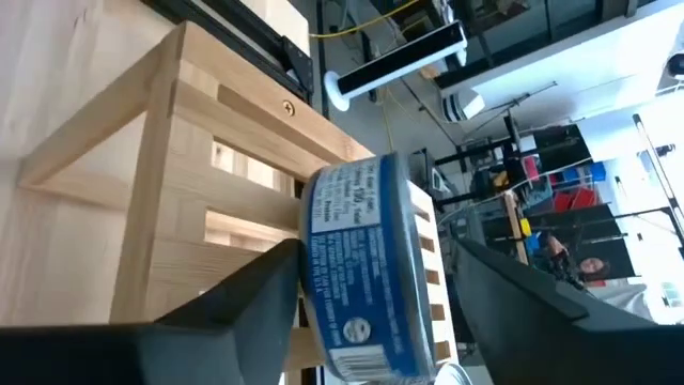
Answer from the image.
Q1. What's the depth to the blue tin at column 358, row 266, in centimeters? A rough figure will do. Spell it out.
A1. ten centimetres

